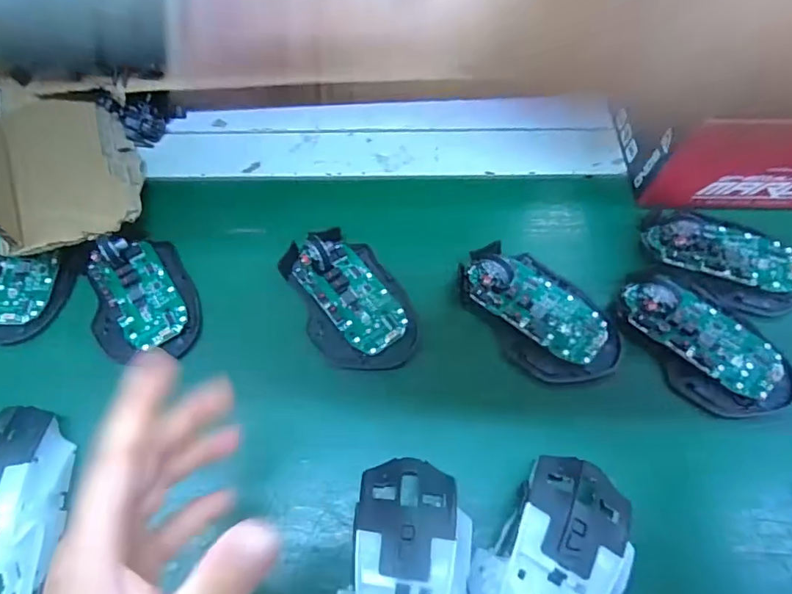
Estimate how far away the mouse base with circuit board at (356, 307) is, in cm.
35.6
